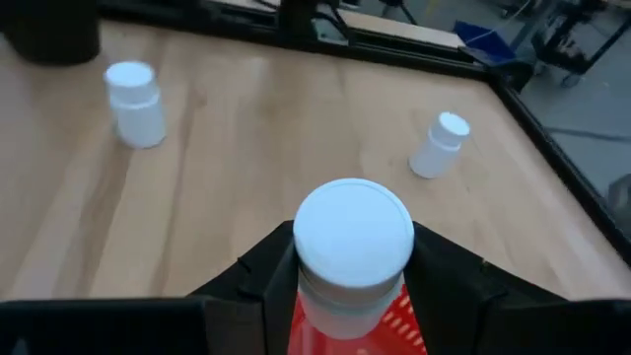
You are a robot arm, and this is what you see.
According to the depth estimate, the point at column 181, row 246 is 25.0 cm from the camera.
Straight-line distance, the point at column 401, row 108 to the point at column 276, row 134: 19.5 cm.
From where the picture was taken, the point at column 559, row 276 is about 32.2 cm away.
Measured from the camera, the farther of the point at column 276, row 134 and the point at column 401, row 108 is the point at column 401, row 108.
